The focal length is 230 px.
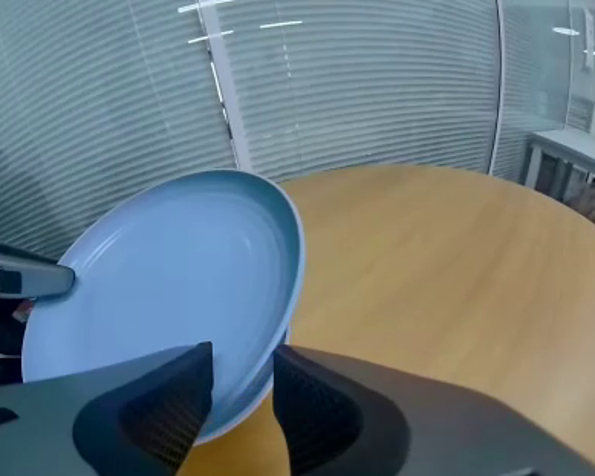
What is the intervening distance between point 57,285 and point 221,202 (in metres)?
0.17

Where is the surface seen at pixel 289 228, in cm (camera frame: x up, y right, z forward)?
(0.6, -0.5, 15.3)

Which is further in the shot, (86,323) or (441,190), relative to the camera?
(441,190)

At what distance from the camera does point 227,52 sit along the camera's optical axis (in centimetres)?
44.7

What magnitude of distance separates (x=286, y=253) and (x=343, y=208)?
1.202ft

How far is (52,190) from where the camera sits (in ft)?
1.39

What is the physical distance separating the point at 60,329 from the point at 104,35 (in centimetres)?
64.2

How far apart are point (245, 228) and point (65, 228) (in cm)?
74.7

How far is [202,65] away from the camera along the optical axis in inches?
17.41

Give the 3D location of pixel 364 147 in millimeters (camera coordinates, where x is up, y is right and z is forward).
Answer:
(285, 224, 729)

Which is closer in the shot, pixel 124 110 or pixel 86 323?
pixel 86 323

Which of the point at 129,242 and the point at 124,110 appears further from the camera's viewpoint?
the point at 124,110

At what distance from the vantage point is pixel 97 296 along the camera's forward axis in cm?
14.2

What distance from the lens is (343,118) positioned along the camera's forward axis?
0.65 metres

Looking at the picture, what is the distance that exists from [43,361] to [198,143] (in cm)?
56.9

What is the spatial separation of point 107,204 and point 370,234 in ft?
2.24

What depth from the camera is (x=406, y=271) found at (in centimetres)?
33.7

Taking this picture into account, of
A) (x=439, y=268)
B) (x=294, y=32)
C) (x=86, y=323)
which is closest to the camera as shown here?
(x=86, y=323)

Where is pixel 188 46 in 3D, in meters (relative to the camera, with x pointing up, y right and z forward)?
(0.458, -0.232, 0.406)

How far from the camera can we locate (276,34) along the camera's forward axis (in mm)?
465

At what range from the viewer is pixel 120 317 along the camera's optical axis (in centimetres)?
13.4

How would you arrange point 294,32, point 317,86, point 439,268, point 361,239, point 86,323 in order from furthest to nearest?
point 317,86 > point 294,32 > point 361,239 > point 439,268 > point 86,323

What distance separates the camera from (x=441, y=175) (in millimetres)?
604
